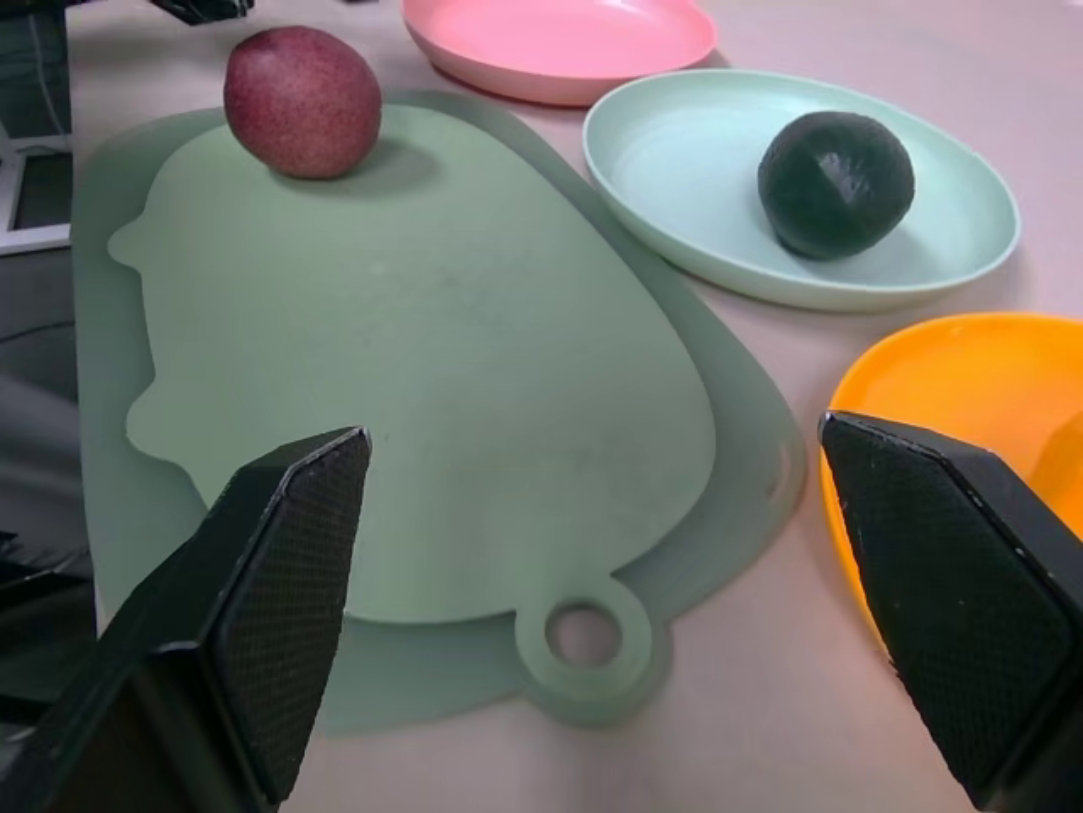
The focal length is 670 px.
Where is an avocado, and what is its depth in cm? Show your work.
Pixel: (836, 173)
Edges: (802, 116), (868, 247)
Size in the image = sqrt((868 - 802)^2 + (247 - 116)^2) = 147 px
Actual size: about 5.7 cm
Depth = focal length * actual size / size in the image = 670 * 5.7 / 147 = 26.0 cm
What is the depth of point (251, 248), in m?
0.260
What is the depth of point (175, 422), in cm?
20.0
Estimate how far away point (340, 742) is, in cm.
14.4
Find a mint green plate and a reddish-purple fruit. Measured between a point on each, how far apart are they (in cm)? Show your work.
Mint green plate: at (674, 143), depth: about 33.9 cm
Reddish-purple fruit: at (302, 92), depth: about 25.2 cm
Offset in the image plane: about 16.1 cm
Depth offset = 33.9 - 25.2 = 8.7 cm
Total distance = sqrt(offset in the image plane^2 + depth offset^2) = sqrt(16.1^2 + 8.7^2) = 18.3 cm
